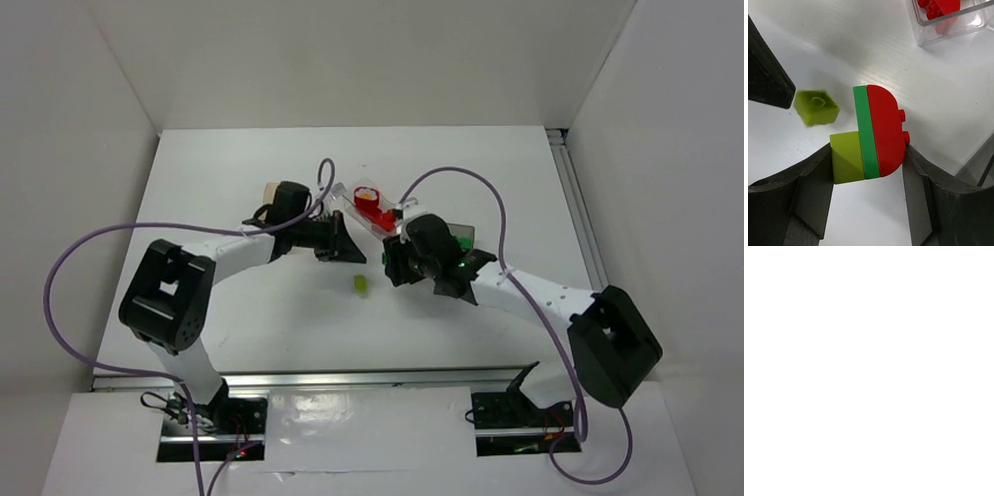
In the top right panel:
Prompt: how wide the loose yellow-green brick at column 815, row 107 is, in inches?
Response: 1.7 in

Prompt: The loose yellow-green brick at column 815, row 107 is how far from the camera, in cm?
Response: 19.4 cm

